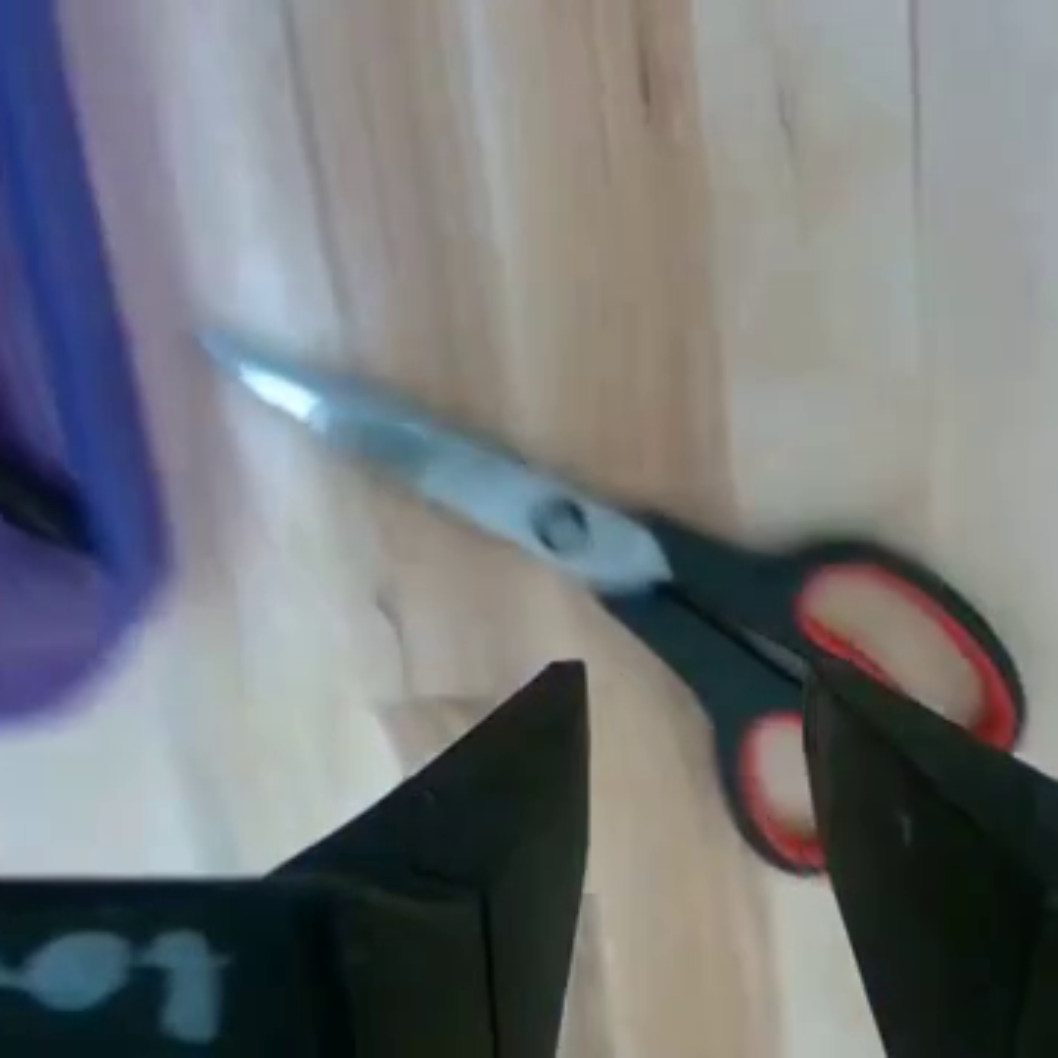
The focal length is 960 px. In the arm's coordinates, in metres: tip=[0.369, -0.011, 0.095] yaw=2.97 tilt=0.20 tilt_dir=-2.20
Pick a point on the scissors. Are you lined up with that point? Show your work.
Scissors: at (715, 601)
Going straight down, the gripper lands at: (629, 555)
Offset right in the image ≈ 0.019 m
Offset up in the image ≈ -0.011 m
Image right, in the arm's axes = (cos(yaw), sin(yaw)) = (cos(2.97), sin(2.97)) = (-0.985, 0.171)
Image up, in the arm's axes = (-sin(yaw), cos(yaw)) = (-0.171, -0.985)
Move = offset right × image right + offset up × image up = 0.019 × (-0.985, 0.171) + (-0.011) × (-0.171, -0.985) = (-0.017, 0.014) m
New position = tip + move = (0.369, -0.011) + (-0.017, 0.014) = (0.352, 0.003) m
Length of the move = √((-0.017)² + 0.014²) = 0.022 m
Lined up (within 0.02 m)? 0.022 ≥ 0.02, so no
